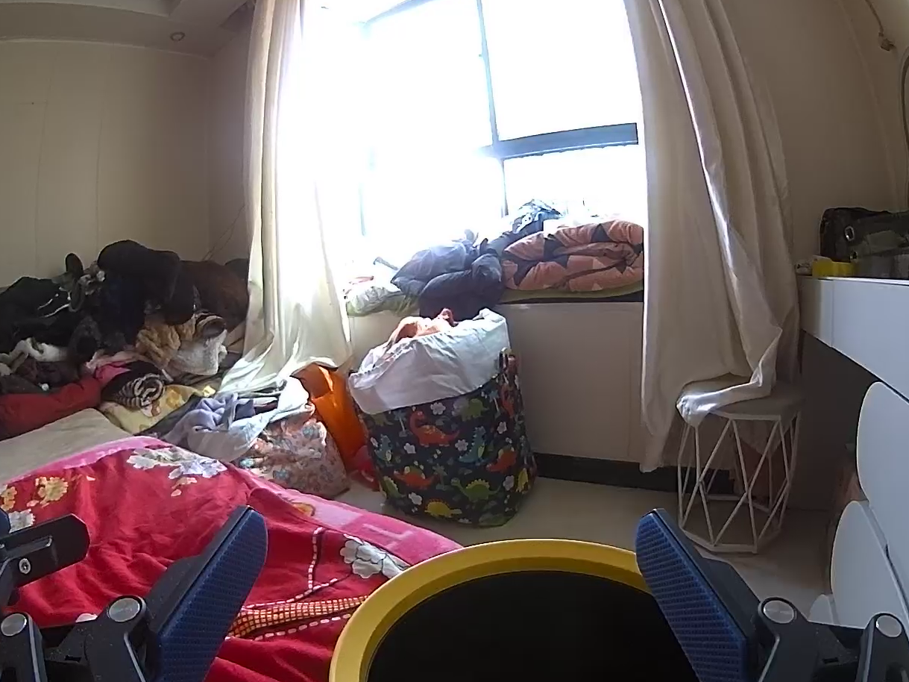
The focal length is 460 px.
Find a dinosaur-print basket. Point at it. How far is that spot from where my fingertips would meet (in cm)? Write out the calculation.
Where the fingertips would meet: pixel (455, 512), depth: about 12.9 cm
Dinosaur-print basket: pixel (456, 457), depth: about 130.5 cm
Ahead = object depth - fingertip depth = 130.5 - 12.9 = 117.6 cm
Right of the fingertips: about 1.2 cm
Down from the fingertips: about 16.5 cm
Distance = sqrt(ahead^2 + right^2 + down^2) = sqrt(117.6^2 + 1.2^2 + 16.5^2) = 118.8 cm
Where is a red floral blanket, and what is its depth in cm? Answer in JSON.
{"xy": [150, 501], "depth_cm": 51.5}
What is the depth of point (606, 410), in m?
1.48
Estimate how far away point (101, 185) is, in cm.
186.2
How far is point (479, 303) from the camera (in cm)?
156.9
